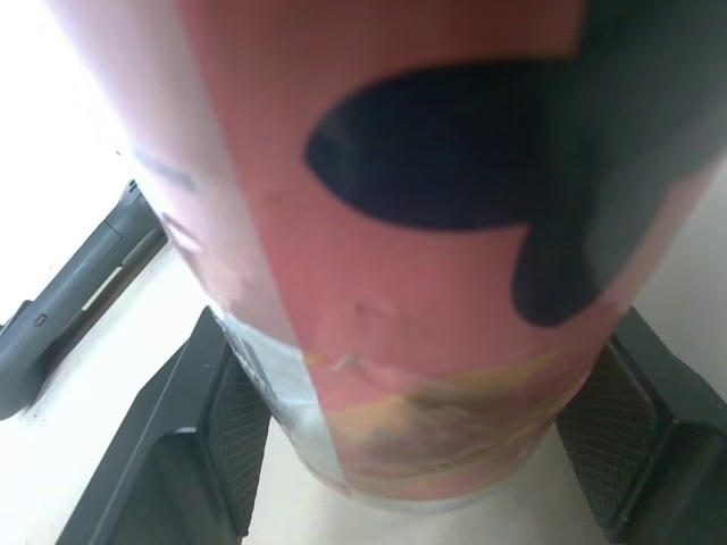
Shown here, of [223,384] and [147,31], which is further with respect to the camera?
[223,384]

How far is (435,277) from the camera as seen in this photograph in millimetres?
49

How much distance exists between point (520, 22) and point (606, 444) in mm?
60

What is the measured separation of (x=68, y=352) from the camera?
0.945 feet

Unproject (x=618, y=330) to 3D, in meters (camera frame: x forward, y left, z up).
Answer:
(0.066, -0.038, -0.009)

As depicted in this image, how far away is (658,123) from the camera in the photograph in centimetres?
4.5

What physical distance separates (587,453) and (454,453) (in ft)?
0.08

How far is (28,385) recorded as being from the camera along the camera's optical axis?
0.26 metres

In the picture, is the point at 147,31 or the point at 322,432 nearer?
the point at 147,31

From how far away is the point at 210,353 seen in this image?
0.07 meters

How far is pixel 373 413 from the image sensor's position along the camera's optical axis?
56mm

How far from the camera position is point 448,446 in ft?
0.20

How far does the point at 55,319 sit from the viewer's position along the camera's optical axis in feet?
0.81

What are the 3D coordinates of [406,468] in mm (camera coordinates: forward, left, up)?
(64, -6, -28)

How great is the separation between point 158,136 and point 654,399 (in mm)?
67

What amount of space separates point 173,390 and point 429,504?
46 millimetres

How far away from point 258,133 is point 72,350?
0.31 metres

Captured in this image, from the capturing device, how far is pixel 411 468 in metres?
0.06

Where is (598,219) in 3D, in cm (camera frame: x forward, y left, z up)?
(5.0, -2.6, 0.6)

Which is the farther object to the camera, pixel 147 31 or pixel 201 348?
pixel 201 348
